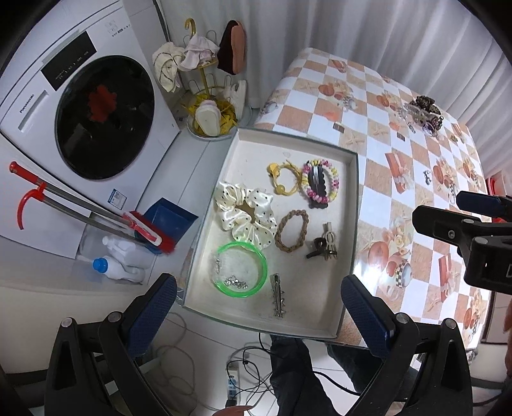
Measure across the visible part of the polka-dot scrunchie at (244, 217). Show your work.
Physical size ≈ 7.4 cm
Opposite edges: (235, 240), (254, 189)
Apparent size = sqrt((254 - 235)^2 + (240 - 189)^2) = 54 px
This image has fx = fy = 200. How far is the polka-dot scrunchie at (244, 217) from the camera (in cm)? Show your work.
Depth = focal length * physical size / apparent size = 200 * 7.4 / 54 = 27.4 cm
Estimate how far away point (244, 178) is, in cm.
31.1
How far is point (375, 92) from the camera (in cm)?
40.6
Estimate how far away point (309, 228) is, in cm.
28.5
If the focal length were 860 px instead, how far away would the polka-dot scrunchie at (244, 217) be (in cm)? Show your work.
Depth = focal length * physical size / apparent size = 860 * 7.4 / 54 = 117.9 cm
